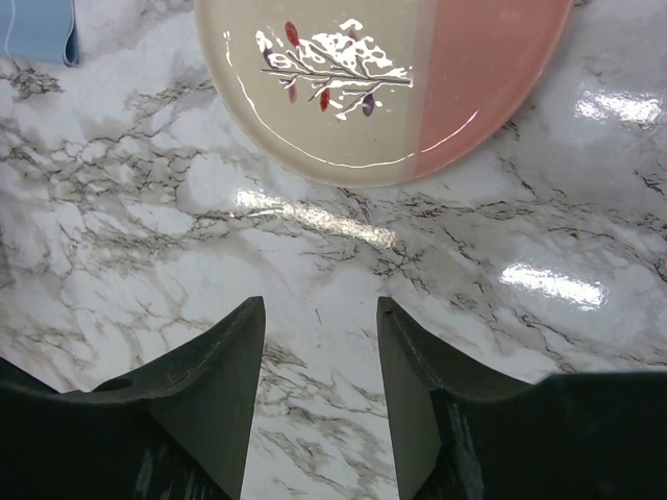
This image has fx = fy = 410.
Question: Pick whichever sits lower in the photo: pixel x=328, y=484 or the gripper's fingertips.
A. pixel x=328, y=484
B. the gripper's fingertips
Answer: A. pixel x=328, y=484

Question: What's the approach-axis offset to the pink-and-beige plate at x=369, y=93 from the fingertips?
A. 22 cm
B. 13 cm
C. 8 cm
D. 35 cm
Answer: B. 13 cm

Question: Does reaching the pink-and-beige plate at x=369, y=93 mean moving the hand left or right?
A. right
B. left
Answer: A. right

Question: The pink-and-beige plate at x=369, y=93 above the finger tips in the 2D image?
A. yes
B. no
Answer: A. yes

